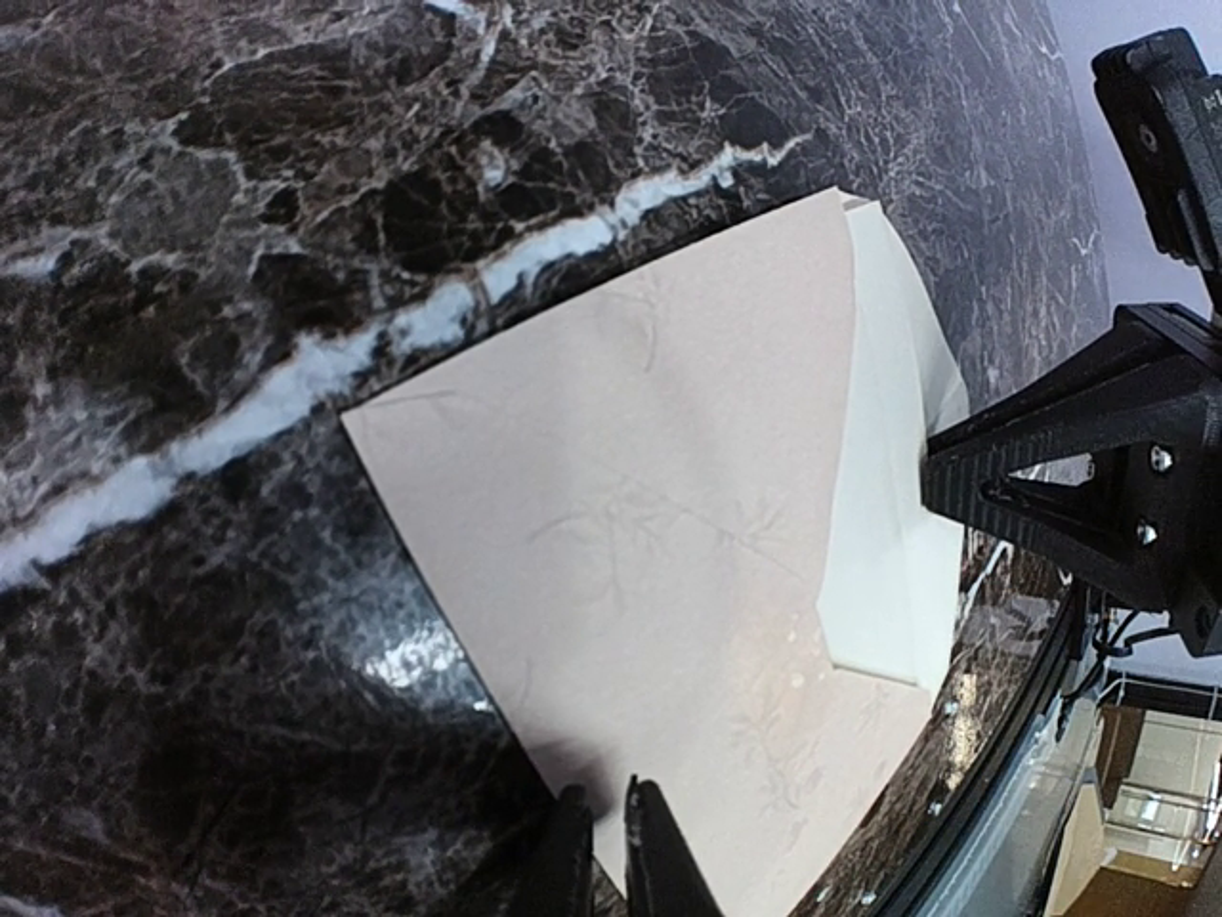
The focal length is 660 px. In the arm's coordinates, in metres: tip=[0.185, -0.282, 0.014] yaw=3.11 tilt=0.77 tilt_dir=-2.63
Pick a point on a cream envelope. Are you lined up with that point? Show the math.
Cream envelope: at (621, 507)
Going straight down, the gripper lands at: (592, 797)
Offset right in the picture ≈ 0.005 m
Offset up in the picture ≈ 0.047 m
Picture right, in the arm's axes = (cos(yaw), sin(yaw)) = (cos(3.11), sin(3.11)) = (-1.000, 0.032)
Picture up, in the arm's axes = (-sin(yaw), cos(yaw)) = (-0.032, -1.000)
Move = offset right × picture right + offset up × picture up = 0.005 × (-1.000, 0.032) + 0.047 × (-0.032, -1.000) = (-0.007, -0.047) m
New position = tip + move = (0.185, -0.282) + (-0.007, -0.047) = (0.178, -0.329) m
Distance to move = √((-0.007)² + (-0.047)²) = 0.048 m
Lined up (within 0.02 m)? 0.048 ≥ 0.02, so no
